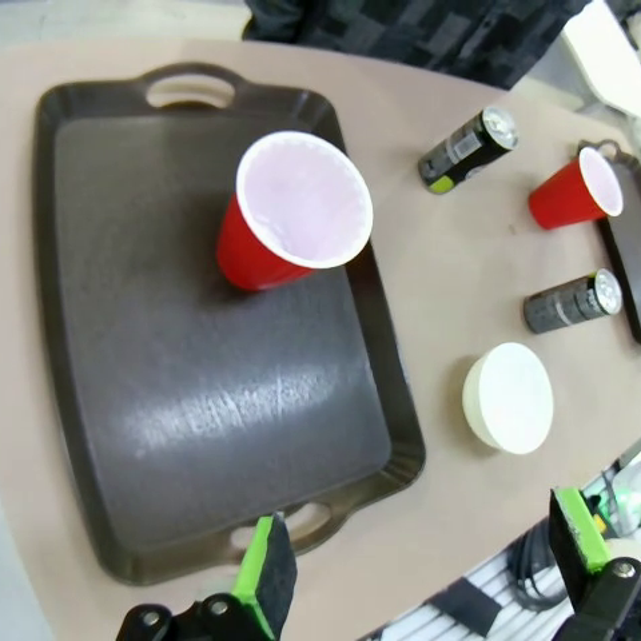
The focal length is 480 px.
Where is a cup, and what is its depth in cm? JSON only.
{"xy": [299, 210], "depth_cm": 37.1}
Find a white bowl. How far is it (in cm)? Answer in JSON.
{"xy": [508, 399], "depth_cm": 50.1}
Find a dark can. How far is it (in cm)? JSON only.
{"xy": [486, 136], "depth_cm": 45.6}
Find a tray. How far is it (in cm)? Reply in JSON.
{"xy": [219, 406], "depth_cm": 36.0}
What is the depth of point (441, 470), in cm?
47.3
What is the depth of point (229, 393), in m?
0.37
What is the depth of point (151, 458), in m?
0.32
